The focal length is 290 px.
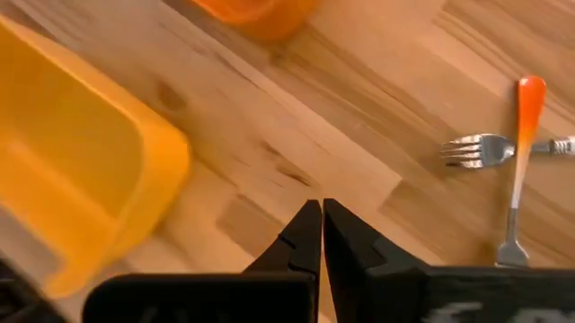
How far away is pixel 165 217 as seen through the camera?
0.868 feet

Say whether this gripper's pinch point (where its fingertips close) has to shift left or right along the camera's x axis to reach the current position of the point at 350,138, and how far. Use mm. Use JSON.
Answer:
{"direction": "right", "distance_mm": 35}

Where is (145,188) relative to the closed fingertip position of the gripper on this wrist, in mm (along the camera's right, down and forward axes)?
(-107, -1, 82)

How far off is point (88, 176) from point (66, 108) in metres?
0.07

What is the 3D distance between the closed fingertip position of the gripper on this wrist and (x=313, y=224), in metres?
0.03

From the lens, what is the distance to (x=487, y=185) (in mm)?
211

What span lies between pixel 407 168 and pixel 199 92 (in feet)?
0.60

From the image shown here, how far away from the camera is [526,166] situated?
0.21m

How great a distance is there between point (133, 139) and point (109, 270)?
0.13m

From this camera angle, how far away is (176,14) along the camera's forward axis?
252 millimetres

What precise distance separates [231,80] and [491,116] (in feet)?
0.66

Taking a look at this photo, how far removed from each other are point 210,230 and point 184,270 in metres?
0.05

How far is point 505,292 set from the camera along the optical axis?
0.115ft

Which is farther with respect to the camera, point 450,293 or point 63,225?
point 63,225

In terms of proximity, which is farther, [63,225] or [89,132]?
[89,132]

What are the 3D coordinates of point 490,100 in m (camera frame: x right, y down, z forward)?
(0.142, -0.044, 0.208)

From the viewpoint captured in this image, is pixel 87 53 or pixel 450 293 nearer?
pixel 450 293

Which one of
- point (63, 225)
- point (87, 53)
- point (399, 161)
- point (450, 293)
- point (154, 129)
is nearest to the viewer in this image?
point (450, 293)

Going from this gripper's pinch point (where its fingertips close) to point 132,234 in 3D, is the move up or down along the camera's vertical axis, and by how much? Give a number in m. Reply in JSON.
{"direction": "down", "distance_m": 0.039}

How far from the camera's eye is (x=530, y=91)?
0.20 m

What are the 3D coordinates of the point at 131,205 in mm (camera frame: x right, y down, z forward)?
(-106, 29, 190)

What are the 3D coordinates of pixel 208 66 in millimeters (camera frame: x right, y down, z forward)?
(-72, -82, 249)

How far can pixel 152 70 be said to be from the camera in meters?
0.26

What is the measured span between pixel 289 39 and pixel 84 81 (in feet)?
0.48

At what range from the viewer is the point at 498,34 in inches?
8.08

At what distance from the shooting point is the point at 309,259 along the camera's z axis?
2.48 inches

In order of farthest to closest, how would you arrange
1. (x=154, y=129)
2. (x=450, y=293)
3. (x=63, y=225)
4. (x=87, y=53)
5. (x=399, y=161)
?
(x=87, y=53), (x=63, y=225), (x=399, y=161), (x=154, y=129), (x=450, y=293)
